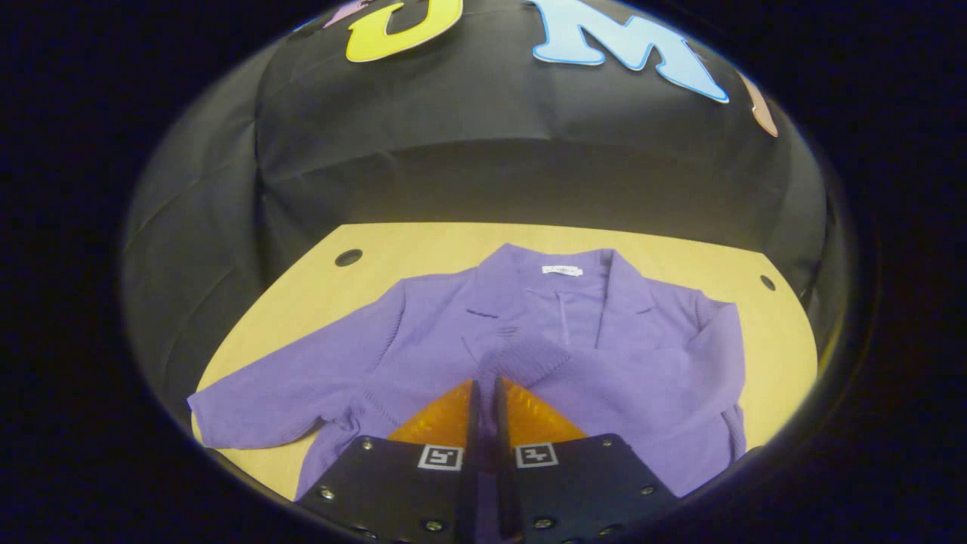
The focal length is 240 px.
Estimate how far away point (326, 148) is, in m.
0.36
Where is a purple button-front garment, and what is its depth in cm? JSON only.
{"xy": [619, 344], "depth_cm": 20.4}
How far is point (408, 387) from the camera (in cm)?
18.1
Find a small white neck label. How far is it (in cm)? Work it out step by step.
Pixel: (559, 269)
Edges: (541, 267), (582, 272)
Size in the image = sqrt((582 - 541)^2 + (272 - 267)^2) = 41 px
True size: about 5.3 cm
Depth = focal length * true size / size in the image = 240 * 5.3 / 41 = 31.0 cm
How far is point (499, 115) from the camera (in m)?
0.30
